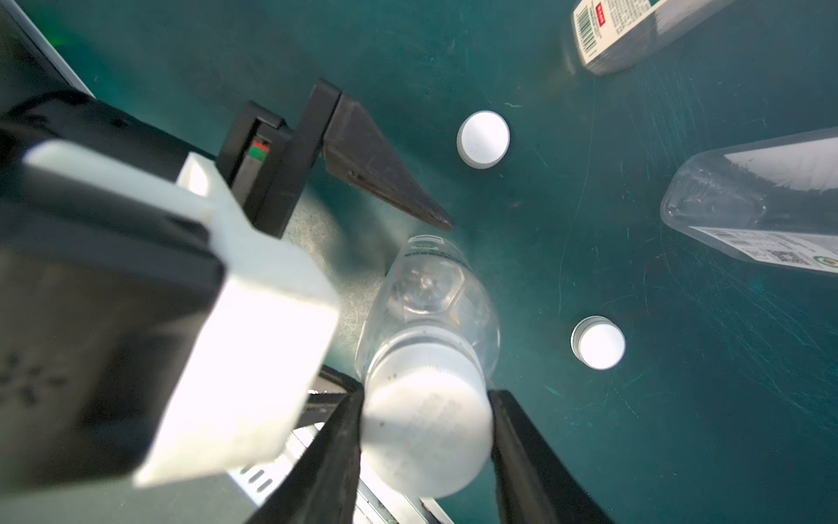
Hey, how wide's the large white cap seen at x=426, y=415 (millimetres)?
It's about 36 mm across.
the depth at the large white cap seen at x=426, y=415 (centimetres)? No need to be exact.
Depth: 8 cm.
